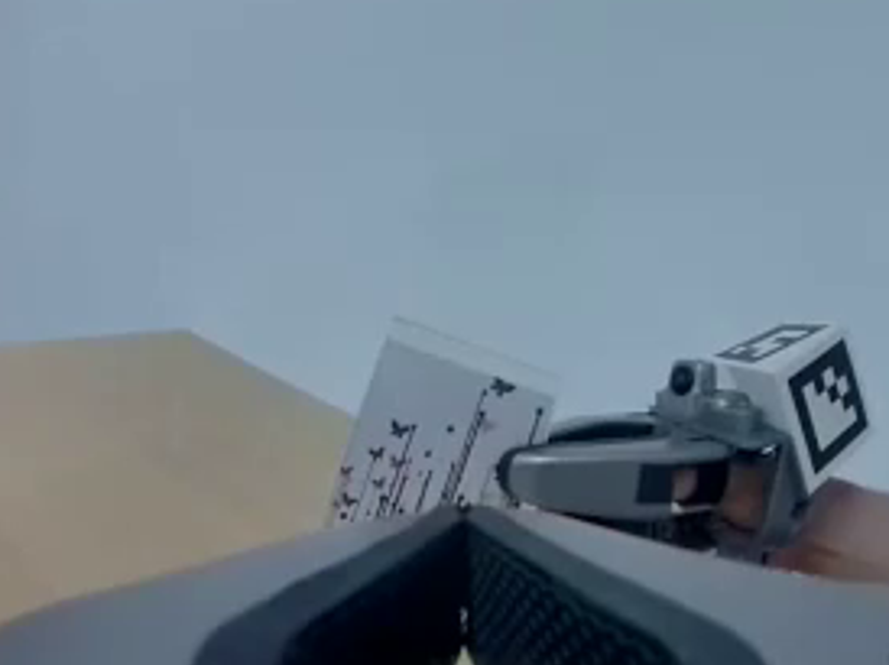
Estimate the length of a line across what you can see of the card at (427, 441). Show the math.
Real size ≈ 6.5 cm
Edges: (358, 415), (495, 467)
Apparent size = √((495 - 358)² + (467 - 415)²) = 147 px
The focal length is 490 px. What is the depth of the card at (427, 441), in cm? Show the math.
Depth = focal length × real size / apparent size = 490 × 6.5 / 147 = 21.7 cm
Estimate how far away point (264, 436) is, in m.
0.64
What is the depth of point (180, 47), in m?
0.95
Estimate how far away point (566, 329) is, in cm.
76.0
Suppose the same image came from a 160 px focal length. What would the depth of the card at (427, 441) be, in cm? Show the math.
Depth = focal length × real size / apparent size = 160 × 6.5 / 147 = 7.1 cm
